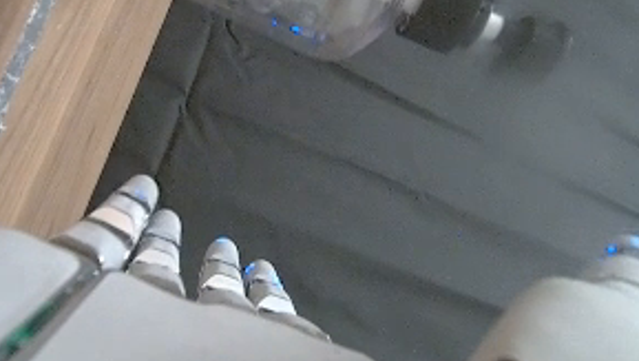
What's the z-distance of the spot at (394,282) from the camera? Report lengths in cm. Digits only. 56.0
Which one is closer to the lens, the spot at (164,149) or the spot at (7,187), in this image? spot at (7,187)
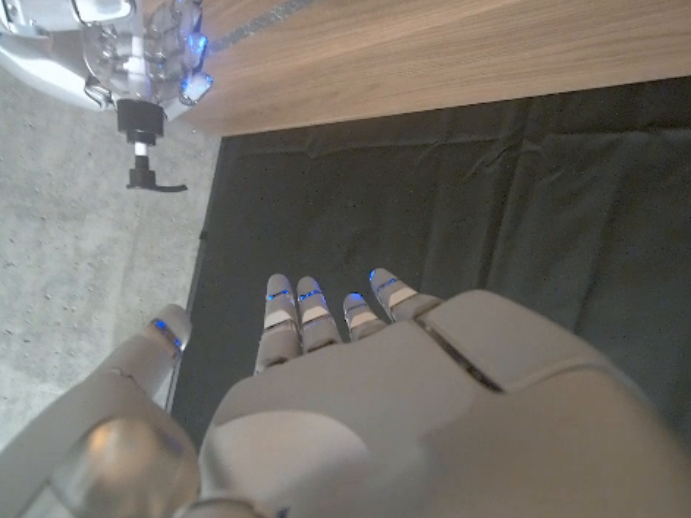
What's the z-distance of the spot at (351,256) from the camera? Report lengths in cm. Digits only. 61.3
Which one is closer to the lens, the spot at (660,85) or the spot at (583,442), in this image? spot at (583,442)
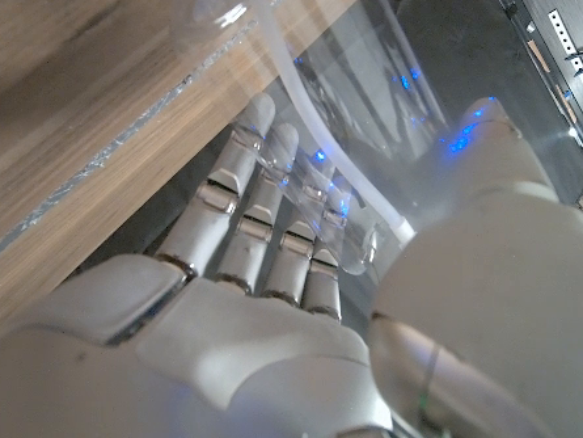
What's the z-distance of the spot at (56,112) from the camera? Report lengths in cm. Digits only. 16.1
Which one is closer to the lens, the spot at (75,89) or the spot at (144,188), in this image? spot at (75,89)
